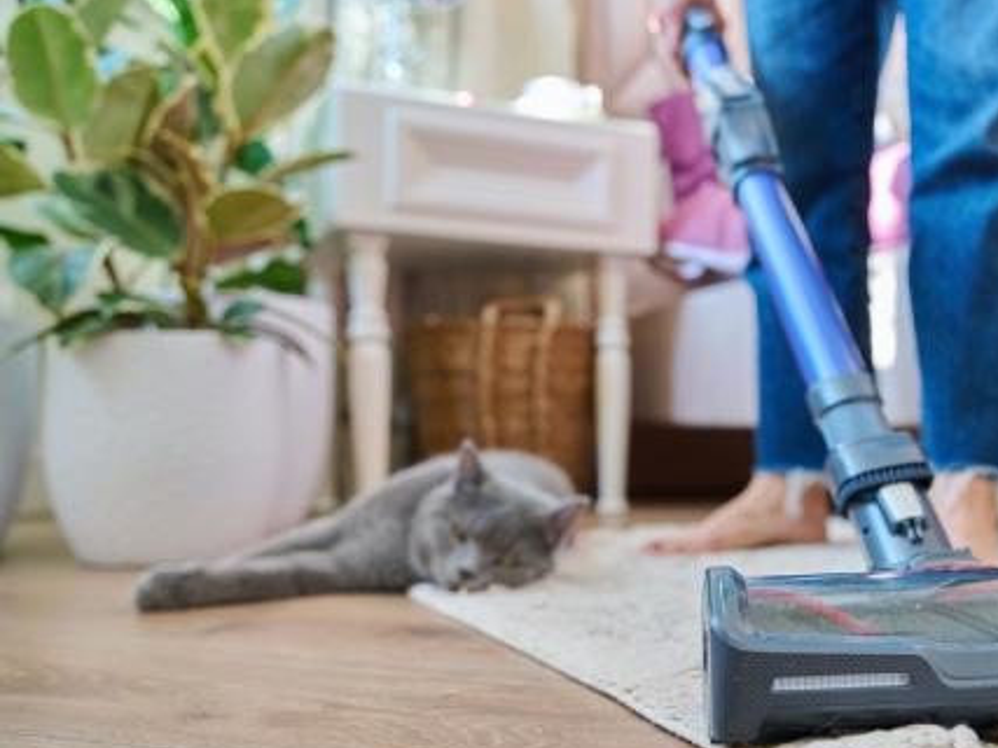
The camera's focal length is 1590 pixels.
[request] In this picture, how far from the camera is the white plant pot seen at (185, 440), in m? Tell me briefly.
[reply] From the lens, the white plant pot seen at (185, 440) is about 1.632m away.
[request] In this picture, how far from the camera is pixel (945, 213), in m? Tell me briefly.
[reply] From the lens, pixel (945, 213) is about 1.281m away.
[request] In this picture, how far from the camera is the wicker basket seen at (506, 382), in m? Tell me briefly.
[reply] From the lens, the wicker basket seen at (506, 382) is about 2.212m away.
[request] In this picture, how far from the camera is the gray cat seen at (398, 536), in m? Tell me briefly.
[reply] From the lens, the gray cat seen at (398, 536) is about 1.492m away.
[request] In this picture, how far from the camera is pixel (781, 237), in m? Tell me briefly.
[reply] From the lens, pixel (781, 237) is about 1.268m away.
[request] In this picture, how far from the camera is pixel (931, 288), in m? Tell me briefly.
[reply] From the lens, pixel (931, 288) is about 1.296m away.
